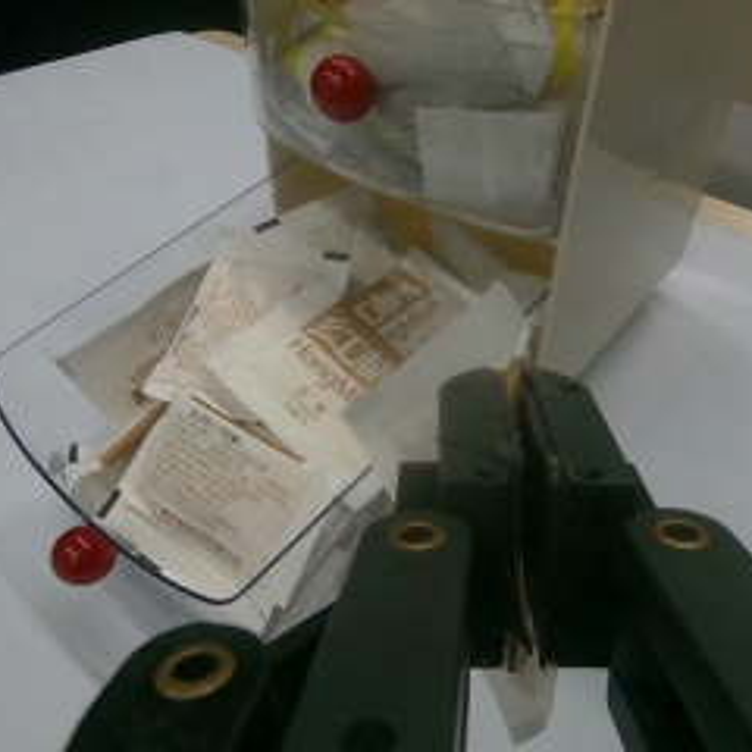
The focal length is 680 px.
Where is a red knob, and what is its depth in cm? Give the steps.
Position in the image: (339, 76)
Opposite edges: (343, 54), (343, 120)
Size in pixels = 120 - 54 = 66 px
Physical size ≈ 1.6 cm
Depth = focal length · physical size / size in pixels = 680 · 1.6 / 66 = 16.5 cm
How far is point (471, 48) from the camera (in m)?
0.168
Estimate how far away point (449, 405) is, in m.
0.097
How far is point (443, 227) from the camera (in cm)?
25.5
